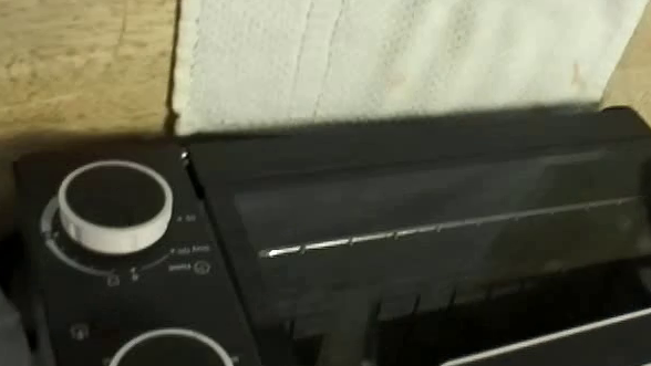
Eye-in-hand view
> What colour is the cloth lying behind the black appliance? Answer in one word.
White
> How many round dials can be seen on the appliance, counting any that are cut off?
Two round dials can be seen, one of them cut off by the bottom edge.
> Which has the lower depth value, the spot at <298, 127> or the spot at <622, 352>?
The spot at <622, 352>
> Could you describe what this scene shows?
A black appliance that looks like a toaster oven sits on a light wooden surface, with round dials on its left side and a dark glass front. A whitish textured cloth lies next to it. The picture is a bit blurry and dimly lit.
